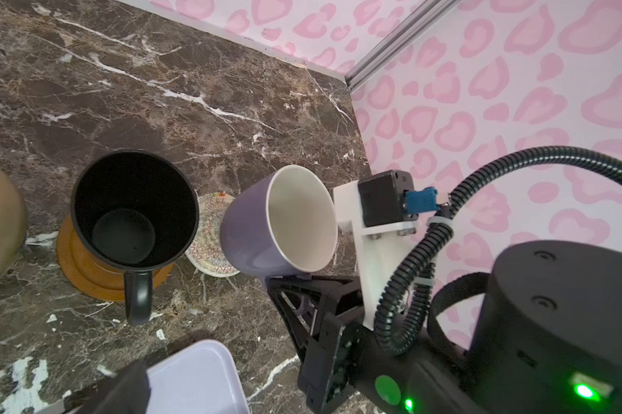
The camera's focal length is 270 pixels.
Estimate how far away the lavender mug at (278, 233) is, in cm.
20.9
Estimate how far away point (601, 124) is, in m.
0.397
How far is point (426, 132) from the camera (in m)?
0.587
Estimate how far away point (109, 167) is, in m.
0.216
